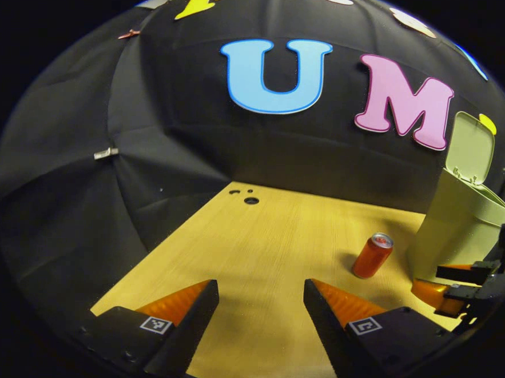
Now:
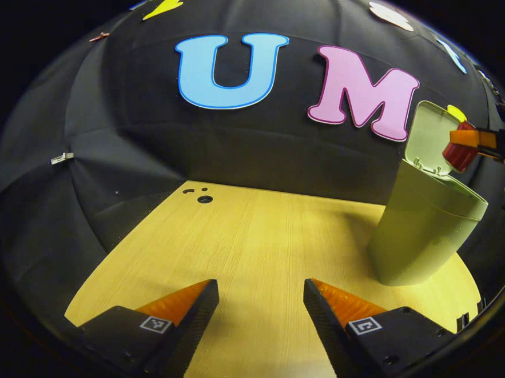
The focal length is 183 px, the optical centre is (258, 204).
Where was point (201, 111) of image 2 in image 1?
[251, 115]
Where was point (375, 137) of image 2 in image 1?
[417, 146]
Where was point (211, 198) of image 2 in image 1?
[257, 200]
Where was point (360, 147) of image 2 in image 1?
[403, 155]
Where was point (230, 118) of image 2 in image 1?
[279, 122]
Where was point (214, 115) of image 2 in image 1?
[263, 119]
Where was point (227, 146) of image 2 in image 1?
[276, 150]
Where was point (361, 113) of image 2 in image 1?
[404, 122]
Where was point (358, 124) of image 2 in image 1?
[402, 132]
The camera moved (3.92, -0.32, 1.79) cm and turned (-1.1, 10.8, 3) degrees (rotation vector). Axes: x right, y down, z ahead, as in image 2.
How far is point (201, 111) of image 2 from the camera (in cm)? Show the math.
In image 1: (251, 115)
Lens distortion: too large to triangulate
Depth ~ 49.2 cm
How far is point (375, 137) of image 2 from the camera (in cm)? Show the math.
In image 1: (417, 146)
Lens distortion: too large to triangulate
Depth ~ 46.3 cm
